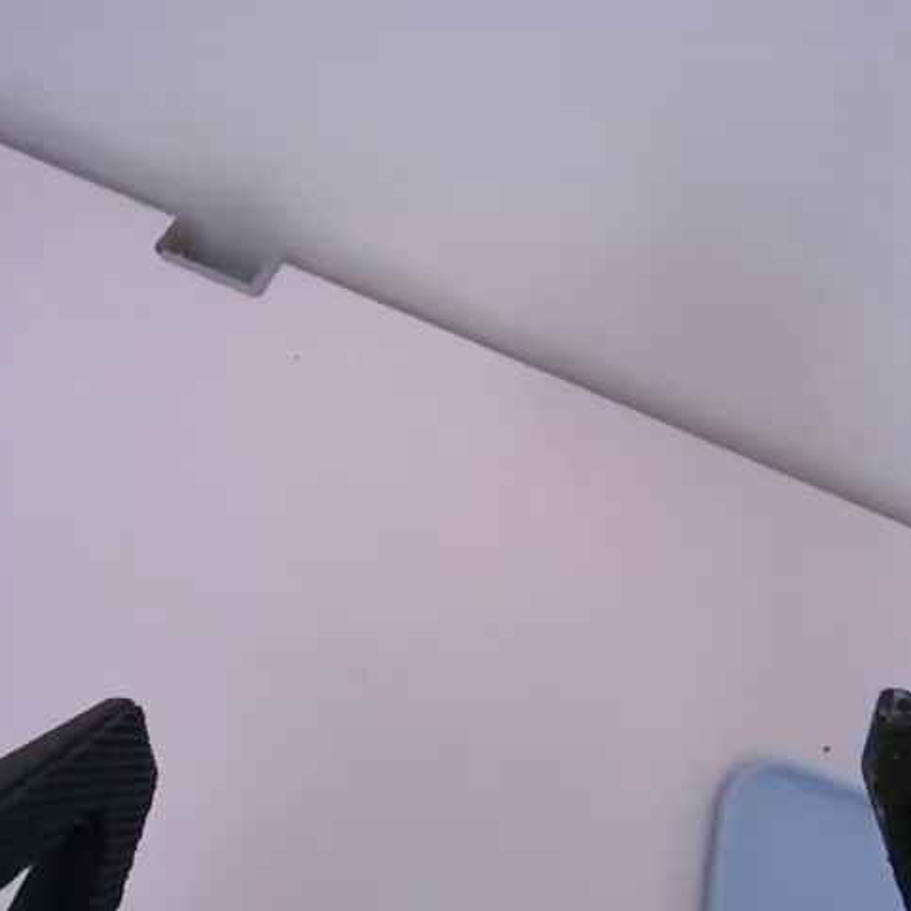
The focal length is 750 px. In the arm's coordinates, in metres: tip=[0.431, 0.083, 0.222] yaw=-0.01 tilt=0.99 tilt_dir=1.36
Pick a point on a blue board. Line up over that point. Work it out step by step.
Blue board: pixel (796, 839)
Where the gripper would land: (336, 838)
Offset right in the image ~ 0.224 m
Offset up in the image ~ 0.000 m
Image right, in the arm's axes = (cos(yaw), sin(yaw)) = (cos(-0.01), sin(-0.01)) = (1.000, -0.010)
Image up, in the arm's axes = (-sin(yaw), cos(yaw)) = (0.010, 1.000)
Move = offset right * image right + offset up * image up = 0.224 * (1.000, -0.010) + 0.000 * (0.010, 1.000) = (0.224, -0.002) m
Goal = tip + move = (0.431, 0.083) + (0.224, -0.002) = (0.655, 0.081) m
Distance to move = sqrt(0.224**2 + (-0.002)**2) = 0.224 m
Lined up to begin with (within 0.02 m)? 0.224 >= 0.02, so no
